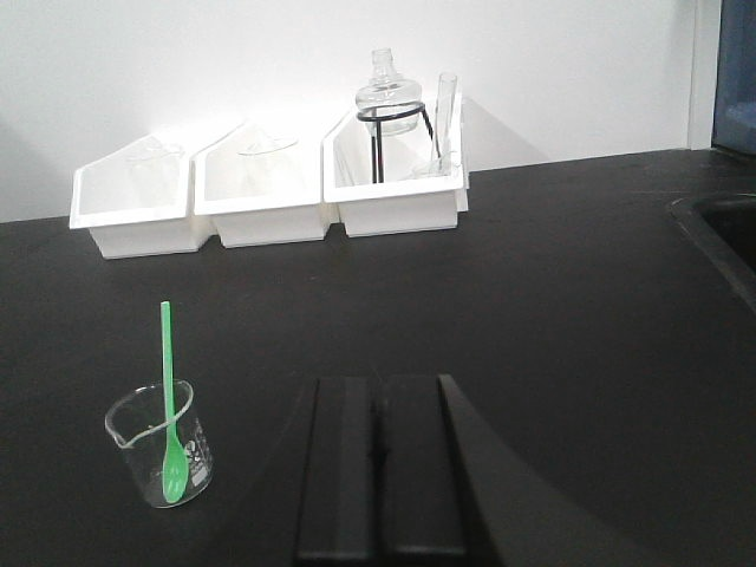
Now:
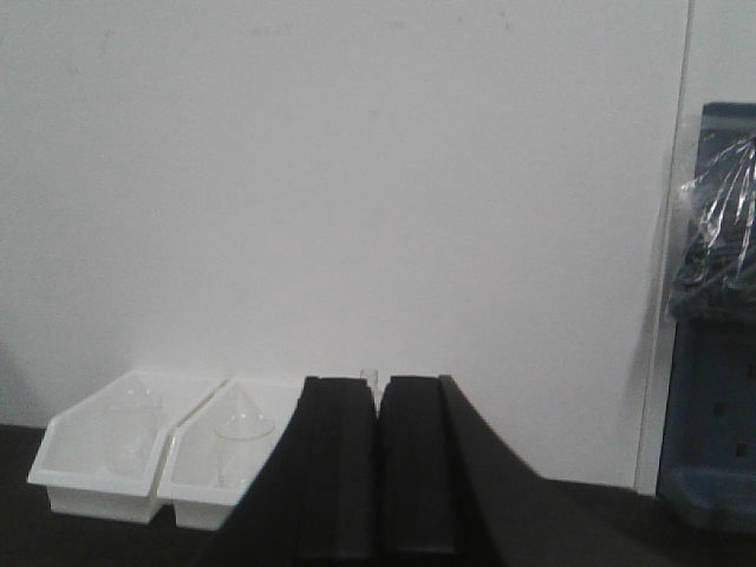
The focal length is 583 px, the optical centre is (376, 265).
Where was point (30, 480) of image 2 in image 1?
[71, 226]
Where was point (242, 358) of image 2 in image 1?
[254, 97]
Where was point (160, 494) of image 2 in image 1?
[197, 212]
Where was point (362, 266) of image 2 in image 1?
out of view
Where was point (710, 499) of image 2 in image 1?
out of view
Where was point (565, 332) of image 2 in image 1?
out of view
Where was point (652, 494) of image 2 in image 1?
[708, 144]
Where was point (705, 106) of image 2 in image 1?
out of view
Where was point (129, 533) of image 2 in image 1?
[179, 257]
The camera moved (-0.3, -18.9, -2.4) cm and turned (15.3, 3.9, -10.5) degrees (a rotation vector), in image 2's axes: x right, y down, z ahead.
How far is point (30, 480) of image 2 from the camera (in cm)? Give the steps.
In image 1: (71, 226)
Lens distortion: small
With the camera's turn undone = (71, 226) rotated by (-15.3, -3.9, 10.5) degrees = (15, 322)
Shift in y = 322 − 480 = -158 px
Pixels from centre = 322 − 265 = 57 px
Depth = (focal length × move down − pixels from centre × move ahead) ÷ shift = (583 × (-18.9) − 57 × (-2.4)) ÷ (-158) = (-11018.7 − (-136.8)) ÷ (-158) = -10881.9 ÷ (-158) = 68.9 cm
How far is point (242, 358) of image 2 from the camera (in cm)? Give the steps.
In image 1: (254, 97)
Lens distortion: small
With the camera's turn undone = (254, 97) rotated by (-15.3, -3.9, 10.5) degrees = (236, 233)
Shift in y = 233 − 358 = -125 px
Pixels from centre = 233 − 265 = -32 px
Depth = (focal length × move down − pixels from centre × move ahead) ÷ shift = (583 × (-18.9) − (-32) × (-2.4)) ÷ (-125) = (-11018.7 − 76.8) ÷ (-125) = -11095.5 ÷ (-125) = 88.8 cm
